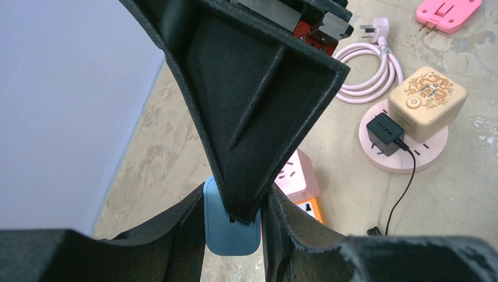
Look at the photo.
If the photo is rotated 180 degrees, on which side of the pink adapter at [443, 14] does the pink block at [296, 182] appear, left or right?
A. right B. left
A. right
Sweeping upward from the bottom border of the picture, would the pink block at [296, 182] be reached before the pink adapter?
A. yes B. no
A. yes
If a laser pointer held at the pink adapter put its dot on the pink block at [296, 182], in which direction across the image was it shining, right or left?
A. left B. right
A. left
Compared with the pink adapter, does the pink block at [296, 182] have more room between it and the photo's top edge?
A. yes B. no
A. yes
